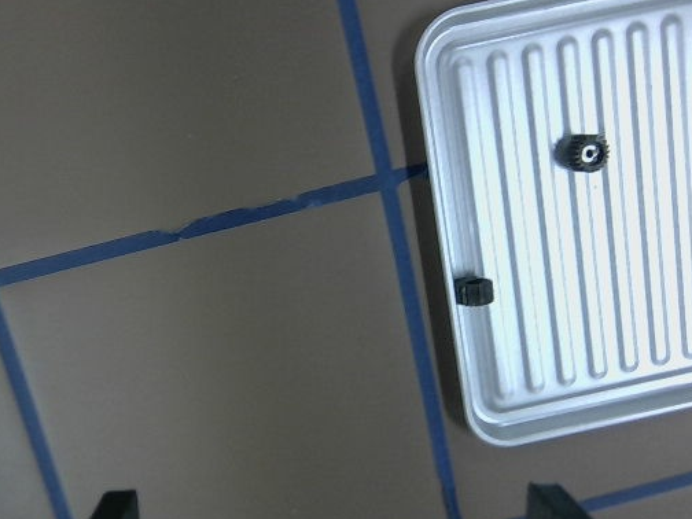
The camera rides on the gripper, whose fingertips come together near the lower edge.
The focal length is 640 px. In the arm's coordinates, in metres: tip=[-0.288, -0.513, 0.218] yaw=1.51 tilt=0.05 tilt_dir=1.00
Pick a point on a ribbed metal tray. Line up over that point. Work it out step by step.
Ribbed metal tray: at (597, 330)
Where the gripper would land: (285, 316)
Offset right in the picture: about 0.193 m
Offset up in the picture: about -0.014 m
Picture right, in the arm's axes = (cos(yaw), sin(yaw)) = (cos(1.51), sin(1.51)) = (0.061, 0.998)
Picture up, in the arm's axes = (-sin(yaw), cos(yaw)) = (-0.998, 0.061)
Move = offset right * picture right + offset up * picture up = 0.193 * (0.061, 0.998) + (-0.014) * (-0.998, 0.061) = (0.026, 0.192) m
Goal = tip + move = (-0.288, -0.513) + (0.026, 0.192) = (-0.262, -0.321) m
Length of the move = sqrt(0.026^2 + 0.192^2) = 0.194 m
Lined up before moving (within 0.02 m)? 0.194 >= 0.02, so no
